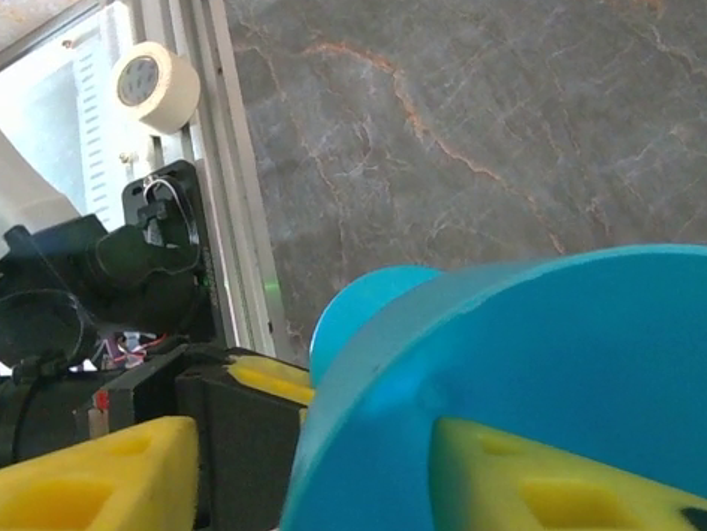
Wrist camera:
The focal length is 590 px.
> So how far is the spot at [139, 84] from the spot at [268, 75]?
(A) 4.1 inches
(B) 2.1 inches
A
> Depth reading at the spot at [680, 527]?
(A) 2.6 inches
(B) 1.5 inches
A
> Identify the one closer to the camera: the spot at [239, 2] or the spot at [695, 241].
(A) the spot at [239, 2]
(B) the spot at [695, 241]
B
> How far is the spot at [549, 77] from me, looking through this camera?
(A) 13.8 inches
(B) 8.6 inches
A
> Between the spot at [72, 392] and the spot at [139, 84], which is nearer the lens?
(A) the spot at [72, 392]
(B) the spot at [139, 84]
A
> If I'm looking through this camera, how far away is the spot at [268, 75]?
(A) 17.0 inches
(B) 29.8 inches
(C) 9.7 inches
A
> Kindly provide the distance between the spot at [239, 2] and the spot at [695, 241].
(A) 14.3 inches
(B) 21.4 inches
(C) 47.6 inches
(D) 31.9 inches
A
